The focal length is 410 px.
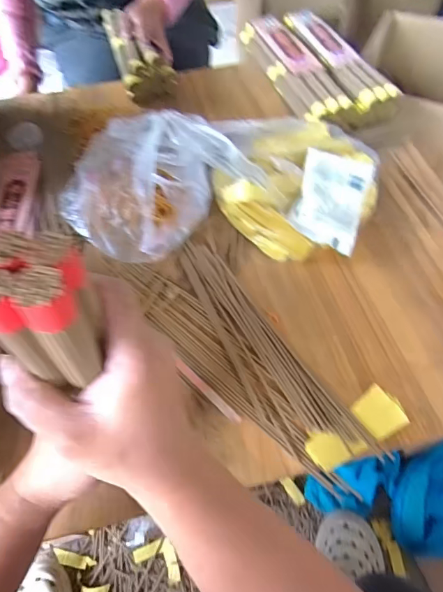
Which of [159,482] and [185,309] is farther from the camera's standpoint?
[185,309]

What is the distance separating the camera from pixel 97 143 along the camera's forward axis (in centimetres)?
62.0

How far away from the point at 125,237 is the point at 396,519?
0.686 metres

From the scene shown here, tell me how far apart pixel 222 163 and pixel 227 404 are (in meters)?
0.313

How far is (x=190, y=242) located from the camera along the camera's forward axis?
56.7cm

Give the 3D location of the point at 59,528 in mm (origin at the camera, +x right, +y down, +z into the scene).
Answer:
(-159, 227, 398)

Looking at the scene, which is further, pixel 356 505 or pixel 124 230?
pixel 356 505

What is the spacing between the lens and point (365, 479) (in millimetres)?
753

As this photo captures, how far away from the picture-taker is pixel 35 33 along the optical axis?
1.012 metres

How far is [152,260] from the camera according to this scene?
561mm

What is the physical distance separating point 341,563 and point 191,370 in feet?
1.504

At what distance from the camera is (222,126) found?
587 mm

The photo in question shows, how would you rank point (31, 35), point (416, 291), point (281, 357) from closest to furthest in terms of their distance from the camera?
point (281, 357) < point (416, 291) < point (31, 35)

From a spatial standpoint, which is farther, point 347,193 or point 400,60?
point 400,60

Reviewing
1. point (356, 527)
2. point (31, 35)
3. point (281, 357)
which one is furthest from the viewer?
point (31, 35)

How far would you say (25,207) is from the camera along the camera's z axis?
0.620 meters

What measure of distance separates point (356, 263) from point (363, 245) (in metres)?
0.036

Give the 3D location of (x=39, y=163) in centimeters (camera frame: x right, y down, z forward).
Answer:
(-29.8, -21.6, 67.0)

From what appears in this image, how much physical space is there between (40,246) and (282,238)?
402 mm

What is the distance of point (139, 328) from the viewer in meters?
0.239

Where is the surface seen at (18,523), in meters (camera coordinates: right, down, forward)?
(-0.151, 0.169, 0.302)

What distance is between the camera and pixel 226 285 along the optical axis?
0.531m

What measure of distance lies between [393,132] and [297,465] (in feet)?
1.845
